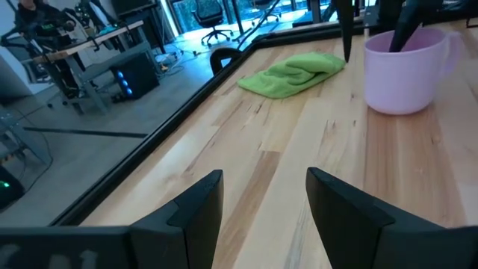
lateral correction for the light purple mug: Right: 0.179 meters
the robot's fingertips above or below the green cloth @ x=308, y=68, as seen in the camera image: Below
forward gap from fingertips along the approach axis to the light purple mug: 0.193 meters
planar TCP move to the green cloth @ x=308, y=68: Right: 0.109 meters, up: 0.023 meters
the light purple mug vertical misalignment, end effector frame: Up: 0.029 meters
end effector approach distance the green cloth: 0.358 meters
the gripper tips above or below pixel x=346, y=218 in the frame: Above
